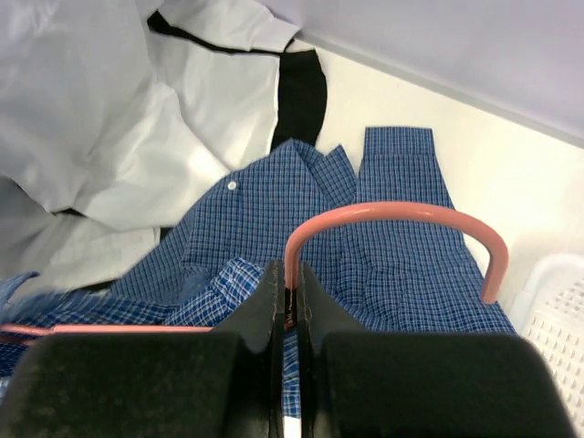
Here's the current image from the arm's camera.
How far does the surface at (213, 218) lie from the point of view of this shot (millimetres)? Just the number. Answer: 489
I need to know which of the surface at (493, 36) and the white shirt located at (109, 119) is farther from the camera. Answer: white shirt located at (109, 119)
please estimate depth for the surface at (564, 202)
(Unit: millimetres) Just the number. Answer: 485
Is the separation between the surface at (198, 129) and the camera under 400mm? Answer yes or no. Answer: No
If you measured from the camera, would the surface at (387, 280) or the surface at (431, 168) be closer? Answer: surface at (387, 280)
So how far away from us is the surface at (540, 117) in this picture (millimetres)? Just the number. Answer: 534
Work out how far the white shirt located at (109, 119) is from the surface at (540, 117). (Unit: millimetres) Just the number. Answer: 659
